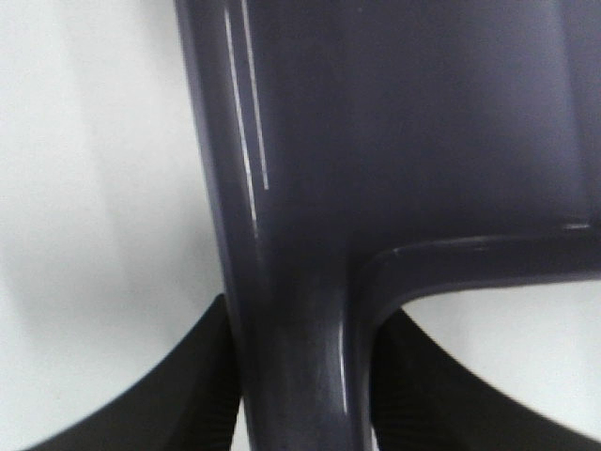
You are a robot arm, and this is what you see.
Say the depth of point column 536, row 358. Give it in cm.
14.4 centimetres
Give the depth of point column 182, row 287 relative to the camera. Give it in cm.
14.1 centimetres
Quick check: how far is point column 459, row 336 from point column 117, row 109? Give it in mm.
118 millimetres
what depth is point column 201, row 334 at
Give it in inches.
3.7 inches
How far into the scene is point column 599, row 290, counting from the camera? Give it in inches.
5.4 inches
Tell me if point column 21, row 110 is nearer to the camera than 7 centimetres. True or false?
false
